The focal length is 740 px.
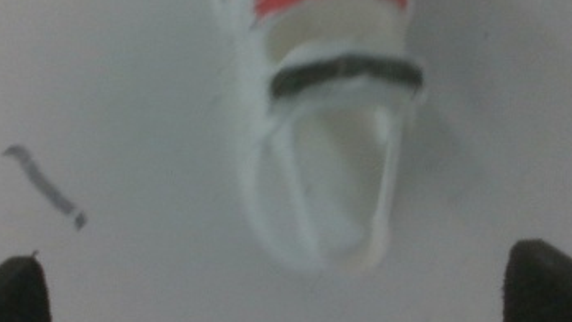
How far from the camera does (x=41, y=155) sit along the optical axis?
0.220m

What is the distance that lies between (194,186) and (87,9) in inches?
2.46

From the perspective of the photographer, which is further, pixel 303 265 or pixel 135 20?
pixel 303 265

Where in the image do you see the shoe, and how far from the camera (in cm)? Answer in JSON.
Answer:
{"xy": [324, 63], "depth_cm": 18.9}

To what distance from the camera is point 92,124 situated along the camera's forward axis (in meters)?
0.220

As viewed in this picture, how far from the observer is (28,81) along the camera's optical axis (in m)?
0.214

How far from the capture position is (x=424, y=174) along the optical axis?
0.800ft

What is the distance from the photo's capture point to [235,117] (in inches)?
8.96

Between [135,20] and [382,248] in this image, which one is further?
[382,248]

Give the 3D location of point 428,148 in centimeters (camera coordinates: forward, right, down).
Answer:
(24.2, 4.6, -0.4)

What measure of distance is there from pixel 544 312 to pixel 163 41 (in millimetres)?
145

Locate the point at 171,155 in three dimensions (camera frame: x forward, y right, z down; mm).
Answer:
(227, -35, -2)

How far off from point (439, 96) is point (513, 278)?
129 mm

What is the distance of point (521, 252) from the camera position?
0.112 meters

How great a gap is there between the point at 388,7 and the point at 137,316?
0.124 meters

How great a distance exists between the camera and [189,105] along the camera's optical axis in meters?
0.224

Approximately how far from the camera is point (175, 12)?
0.710 feet

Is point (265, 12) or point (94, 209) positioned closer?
point (265, 12)
